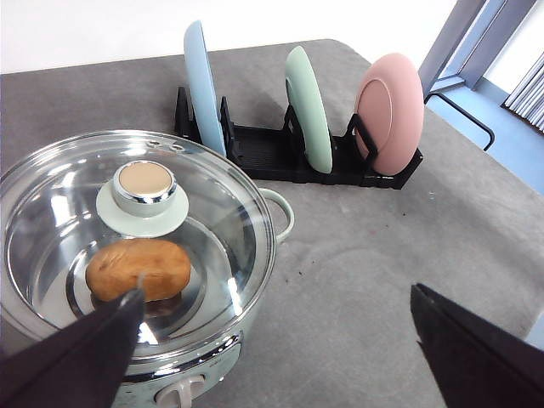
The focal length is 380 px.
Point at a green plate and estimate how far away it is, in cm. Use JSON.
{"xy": [301, 82], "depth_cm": 53.4}
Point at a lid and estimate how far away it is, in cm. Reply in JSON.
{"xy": [53, 229], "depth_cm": 37.8}
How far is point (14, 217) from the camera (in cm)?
32.7
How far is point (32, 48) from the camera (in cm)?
63.7
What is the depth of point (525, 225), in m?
0.765
